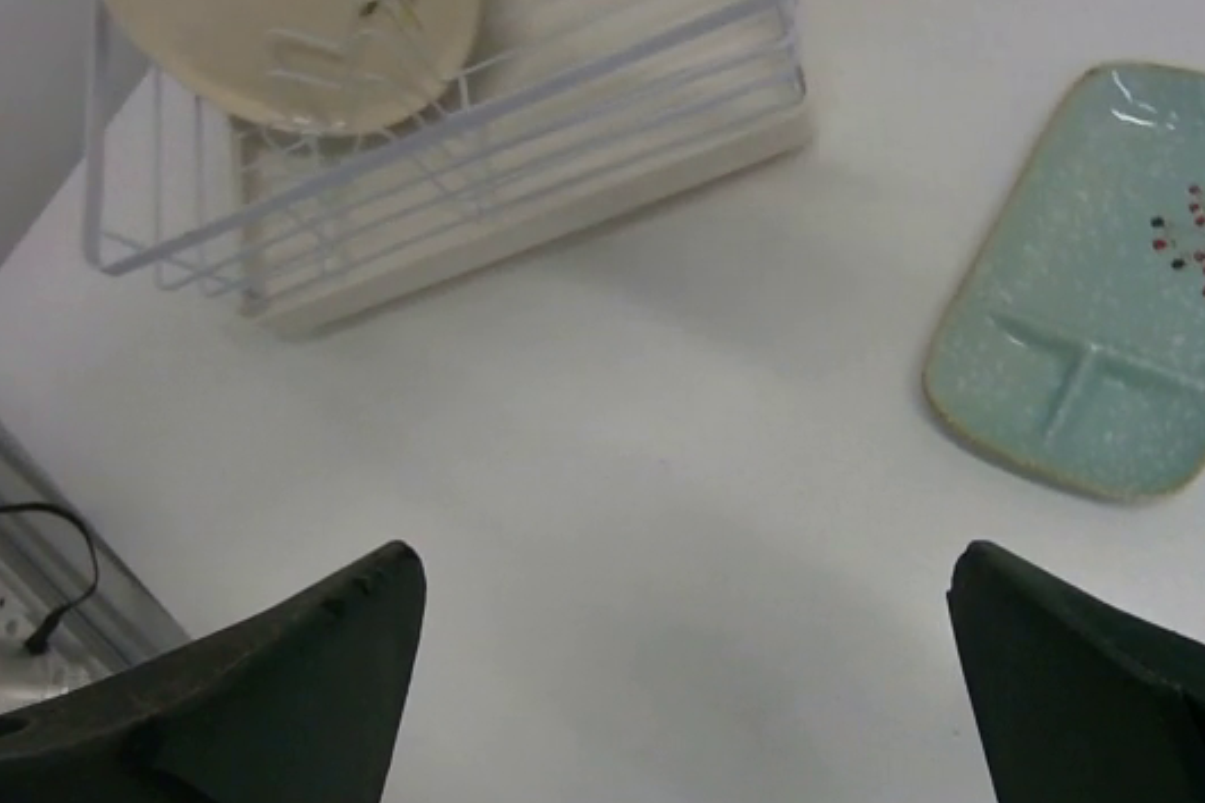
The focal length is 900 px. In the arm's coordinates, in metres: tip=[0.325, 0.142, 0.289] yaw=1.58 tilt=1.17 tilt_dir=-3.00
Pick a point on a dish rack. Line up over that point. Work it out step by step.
Dish rack: pixel (693, 26)
Where the gripper would land: (884, 656)
Gap right in the image ~ -0.049 m
Gap up in the image ~ 0.265 m
Image right, in the arm's axes = (cos(yaw), sin(yaw)) = (cos(1.58), sin(1.58)) = (-0.009, 1.000)
Image up, in the arm's axes = (-sin(yaw), cos(yaw)) = (-1.000, -0.009)
Move = gap right * image right + gap up * image up = -0.049 * (-0.009, 1.000) + 0.265 * (-1.000, -0.009) = (-0.265, -0.051) m
New position = tip + move = (0.325, 0.142) + (-0.265, -0.051) = (0.060, 0.091) m
Distance to move = sqrt((-0.265)**2 + (-0.051)**2) = 0.270 m
Lined up before moving (within 0.02 m)? 0.270 >= 0.02, so no
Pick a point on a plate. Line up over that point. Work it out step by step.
Plate: pixel (1110, 320)
Where the gripper would land: (884, 656)
Gap right in the image ~ 0.120 m
Gap up in the image ~ 0.151 m
Image right, in the arm's axes = (cos(yaw), sin(yaw)) = (cos(1.58), sin(1.58)) = (-0.009, 1.000)
Image up, in the arm's axes = (-sin(yaw), cos(yaw)) = (-1.000, -0.009)
Move = gap right * image right + gap up * image up = 0.120 * (-0.009, 1.000) + 0.151 * (-1.000, -0.009) = (-0.152, 0.119) m
New position = tip + move = (0.325, 0.142) + (-0.152, 0.119) = (0.173, 0.261) m
Distance to move = sqrt((-0.152)**2 + 0.119**2) = 0.193 m
Lined up before moving (within 0.02 m)? 0.193 >= 0.02, so no
